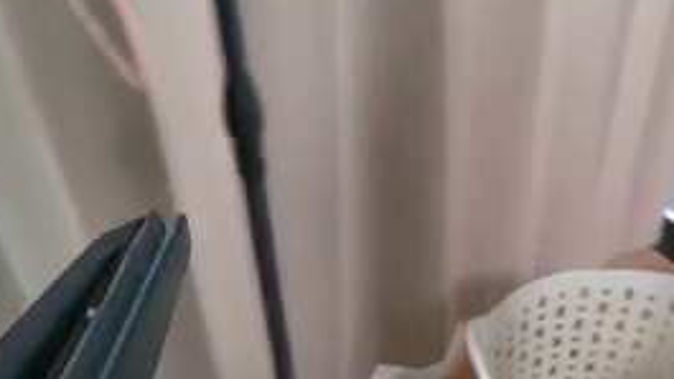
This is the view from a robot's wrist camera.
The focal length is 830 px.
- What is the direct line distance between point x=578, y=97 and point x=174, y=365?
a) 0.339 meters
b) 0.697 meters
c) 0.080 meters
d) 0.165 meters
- b
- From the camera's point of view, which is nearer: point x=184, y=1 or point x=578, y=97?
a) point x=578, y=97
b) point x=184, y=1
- b
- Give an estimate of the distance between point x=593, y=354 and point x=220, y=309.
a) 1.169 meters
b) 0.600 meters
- b
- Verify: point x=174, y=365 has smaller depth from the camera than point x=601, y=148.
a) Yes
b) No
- a
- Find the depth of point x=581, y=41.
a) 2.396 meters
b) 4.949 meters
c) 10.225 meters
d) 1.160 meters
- d
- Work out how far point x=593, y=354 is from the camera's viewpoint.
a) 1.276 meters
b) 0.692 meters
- a
